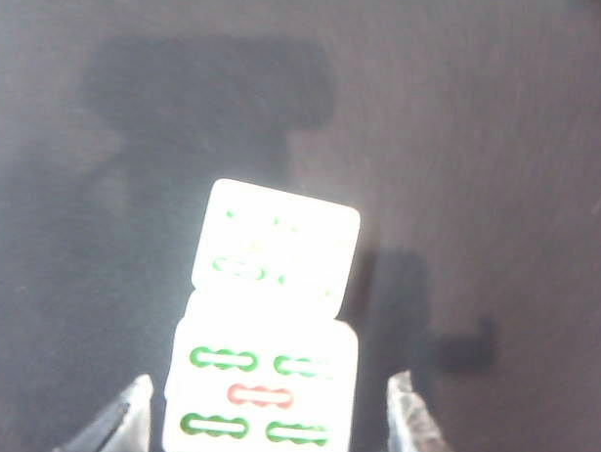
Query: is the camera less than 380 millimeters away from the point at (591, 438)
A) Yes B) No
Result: A)
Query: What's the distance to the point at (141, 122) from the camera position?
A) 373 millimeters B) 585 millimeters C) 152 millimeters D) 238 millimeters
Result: C)
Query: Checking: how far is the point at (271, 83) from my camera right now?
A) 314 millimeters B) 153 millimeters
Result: B)
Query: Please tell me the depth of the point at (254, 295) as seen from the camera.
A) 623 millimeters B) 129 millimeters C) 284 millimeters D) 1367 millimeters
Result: B)
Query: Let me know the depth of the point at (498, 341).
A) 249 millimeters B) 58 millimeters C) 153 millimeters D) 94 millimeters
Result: C)
